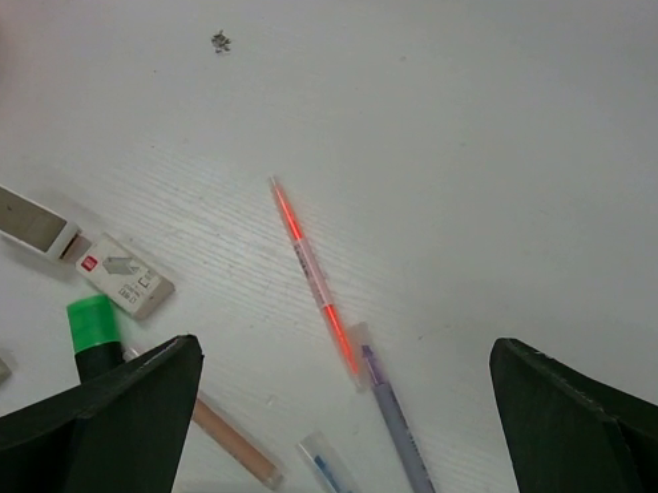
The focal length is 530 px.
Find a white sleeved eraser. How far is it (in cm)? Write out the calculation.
Pixel: (136, 287)
Opposite edges: (89, 249), (157, 304)
Apparent size = √((157 − 89)² + (304 − 249)²) = 87 px
True size ≈ 5.7 cm
Distance = focal length × true size / apparent size = 530 × 5.7 / 87 = 34.7 cm
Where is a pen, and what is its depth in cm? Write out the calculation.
Pixel: (303, 251)
Opposite edges: (272, 176), (356, 374)
Apparent size = √((356 − 272)² + (374 − 176)²) = 215 px
True size ≈ 14.4 cm
Distance = focal length × true size / apparent size = 530 × 14.4 / 215 = 35.5 cm
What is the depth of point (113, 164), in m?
0.367
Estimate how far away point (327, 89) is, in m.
0.384
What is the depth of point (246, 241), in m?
0.346
